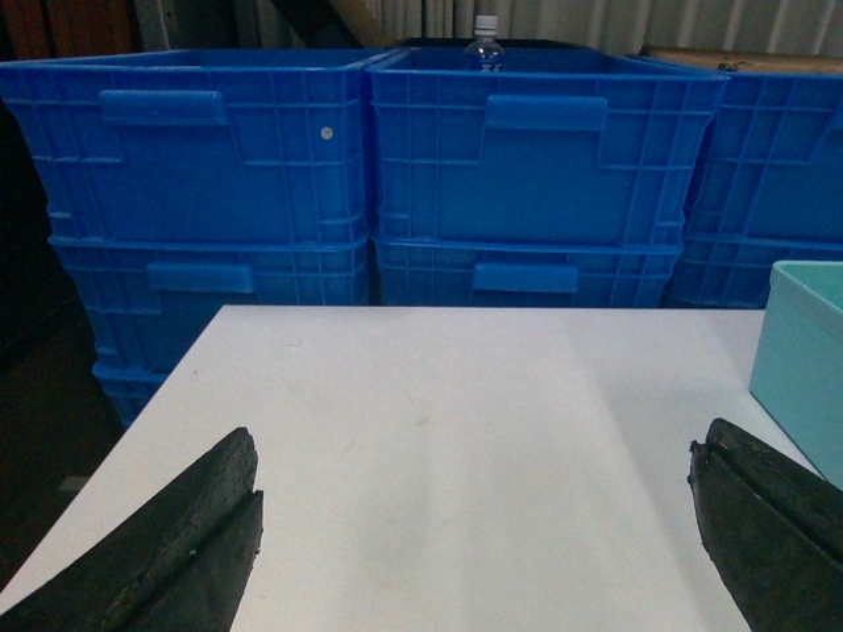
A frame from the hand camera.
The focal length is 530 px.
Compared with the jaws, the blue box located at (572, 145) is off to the right.
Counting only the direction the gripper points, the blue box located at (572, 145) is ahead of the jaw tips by 16.8 inches.
